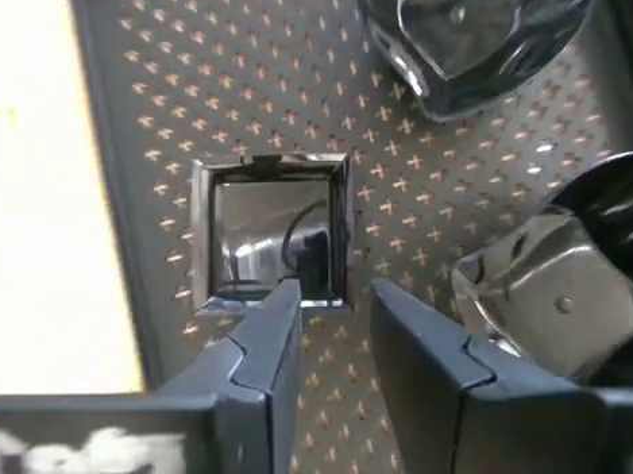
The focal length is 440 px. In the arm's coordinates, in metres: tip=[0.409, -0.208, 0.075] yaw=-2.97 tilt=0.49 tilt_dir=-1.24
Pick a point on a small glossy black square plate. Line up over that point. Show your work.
Small glossy black square plate: at (271, 231)
Where the gripper would land: (344, 296)
Offset right in the picture: about -0.031 m
Offset up in the picture: about 0.028 m
Picture right, in the arm's axes = (cos(yaw), sin(yaw)) = (cos(-2.97), sin(-2.97)) = (-0.985, -0.171)
Picture up, in the arm's axes = (-sin(yaw), cos(yaw)) = (0.171, -0.985)
Move = offset right * picture right + offset up * picture up = -0.031 * (-0.985, -0.171) + 0.028 * (0.171, -0.985) = (0.035, -0.022) m
New position = tip + move = (0.409, -0.208) + (0.035, -0.022) = (0.444, -0.230) m
Length of the move = sqrt(0.035^2 + (-0.022)^2) = 0.041 m
Lined up to begin with (within 0.02 m)? 0.041 >= 0.02, so no
